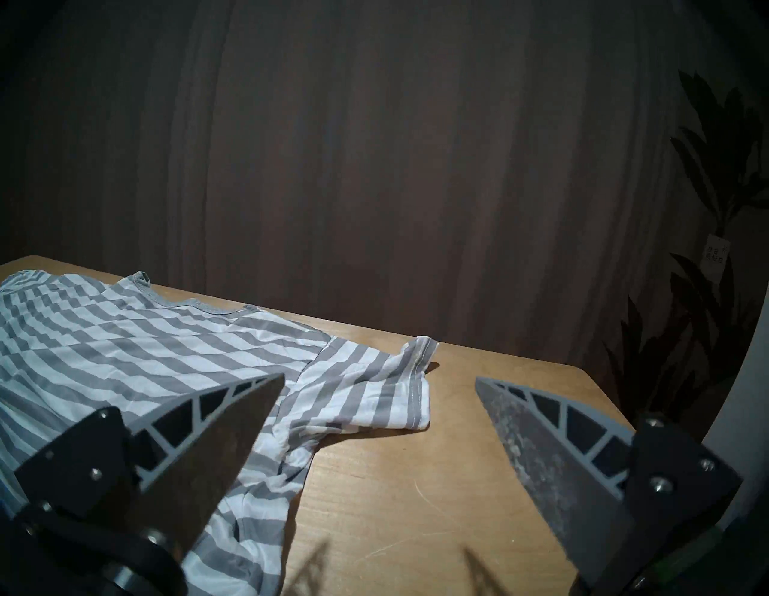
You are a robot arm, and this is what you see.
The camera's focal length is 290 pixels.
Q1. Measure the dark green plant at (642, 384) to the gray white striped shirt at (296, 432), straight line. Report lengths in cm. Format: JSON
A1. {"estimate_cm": 105.2}

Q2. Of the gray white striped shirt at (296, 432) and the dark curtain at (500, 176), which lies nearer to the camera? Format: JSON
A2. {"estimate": "gray white striped shirt"}

